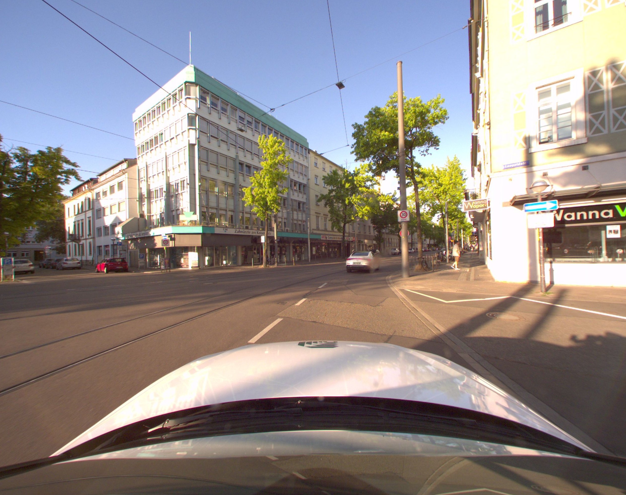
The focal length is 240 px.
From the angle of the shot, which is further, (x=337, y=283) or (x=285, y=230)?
(x=285, y=230)

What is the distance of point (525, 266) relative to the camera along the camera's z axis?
383 inches

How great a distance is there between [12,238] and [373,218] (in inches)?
1981

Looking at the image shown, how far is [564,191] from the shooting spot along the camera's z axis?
29.6 feet

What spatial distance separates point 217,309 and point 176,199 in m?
23.9

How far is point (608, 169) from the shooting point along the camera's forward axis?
27.7 ft

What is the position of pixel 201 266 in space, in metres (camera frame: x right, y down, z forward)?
(-10.94, 1.85, 23.69)

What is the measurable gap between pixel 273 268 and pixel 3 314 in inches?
725

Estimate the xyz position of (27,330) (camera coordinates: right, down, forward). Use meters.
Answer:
(-5.88, 1.68, 5.00)

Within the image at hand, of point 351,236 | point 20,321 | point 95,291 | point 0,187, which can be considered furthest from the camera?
point 351,236

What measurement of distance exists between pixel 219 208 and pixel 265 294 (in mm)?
20382

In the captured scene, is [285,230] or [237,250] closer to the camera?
[237,250]

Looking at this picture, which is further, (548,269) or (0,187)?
(0,187)

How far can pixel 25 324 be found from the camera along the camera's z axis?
536 centimetres

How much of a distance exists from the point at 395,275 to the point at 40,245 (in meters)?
87.2

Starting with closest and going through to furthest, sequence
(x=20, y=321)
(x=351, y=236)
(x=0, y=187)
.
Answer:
(x=20, y=321), (x=0, y=187), (x=351, y=236)

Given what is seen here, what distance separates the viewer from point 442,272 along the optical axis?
1438 centimetres

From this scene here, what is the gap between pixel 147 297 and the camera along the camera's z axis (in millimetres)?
8300

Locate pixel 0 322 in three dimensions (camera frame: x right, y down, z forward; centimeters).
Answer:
(-715, 170, 556)

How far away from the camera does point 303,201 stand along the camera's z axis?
1532 inches

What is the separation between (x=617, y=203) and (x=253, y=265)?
86.8ft

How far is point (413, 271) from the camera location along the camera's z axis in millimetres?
16061

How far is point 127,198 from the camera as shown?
3192cm
